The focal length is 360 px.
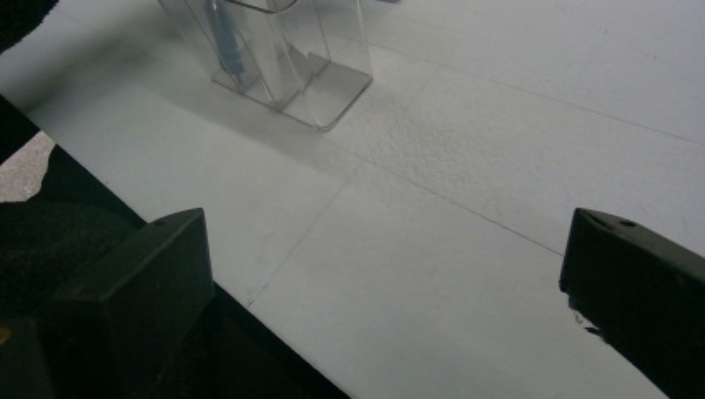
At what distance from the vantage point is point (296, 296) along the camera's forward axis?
186 millimetres

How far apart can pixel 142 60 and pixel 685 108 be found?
1.325ft

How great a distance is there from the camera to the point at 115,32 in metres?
0.362

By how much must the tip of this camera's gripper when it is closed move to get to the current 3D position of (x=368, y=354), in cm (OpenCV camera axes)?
(-0.1, 6.3, 5.3)

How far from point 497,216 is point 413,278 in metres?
0.055

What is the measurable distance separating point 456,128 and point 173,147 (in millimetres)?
198

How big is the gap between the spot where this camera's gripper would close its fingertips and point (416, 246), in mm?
80

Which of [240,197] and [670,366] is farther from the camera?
[240,197]

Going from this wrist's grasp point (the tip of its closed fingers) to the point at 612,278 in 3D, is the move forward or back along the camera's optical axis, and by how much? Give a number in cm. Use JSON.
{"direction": "back", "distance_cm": 3.4}

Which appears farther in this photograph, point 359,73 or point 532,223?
point 359,73

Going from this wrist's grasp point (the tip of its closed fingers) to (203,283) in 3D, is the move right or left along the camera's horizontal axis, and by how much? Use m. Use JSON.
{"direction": "left", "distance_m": 0.044}

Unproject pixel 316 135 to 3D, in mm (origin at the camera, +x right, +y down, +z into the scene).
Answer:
(-23, -43, 239)

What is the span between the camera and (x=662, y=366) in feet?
0.223

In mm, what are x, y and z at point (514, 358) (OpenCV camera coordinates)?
(70, 68, 153)

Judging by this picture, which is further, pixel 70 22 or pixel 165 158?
pixel 70 22

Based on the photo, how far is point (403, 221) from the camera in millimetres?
195

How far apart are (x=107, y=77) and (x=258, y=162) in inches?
7.92

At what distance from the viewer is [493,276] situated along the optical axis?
172 mm

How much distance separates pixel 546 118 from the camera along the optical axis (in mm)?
211

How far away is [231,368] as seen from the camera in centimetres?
18.3

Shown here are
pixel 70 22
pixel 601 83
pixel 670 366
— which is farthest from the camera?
pixel 70 22

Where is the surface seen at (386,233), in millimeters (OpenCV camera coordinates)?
(19, 18, 193)

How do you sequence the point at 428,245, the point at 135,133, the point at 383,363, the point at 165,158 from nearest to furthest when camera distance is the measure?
the point at 383,363 < the point at 428,245 < the point at 165,158 < the point at 135,133

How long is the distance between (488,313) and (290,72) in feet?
0.518

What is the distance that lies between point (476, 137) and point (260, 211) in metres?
0.136

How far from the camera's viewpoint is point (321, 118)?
0.234m

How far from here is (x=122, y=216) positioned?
0.835 ft
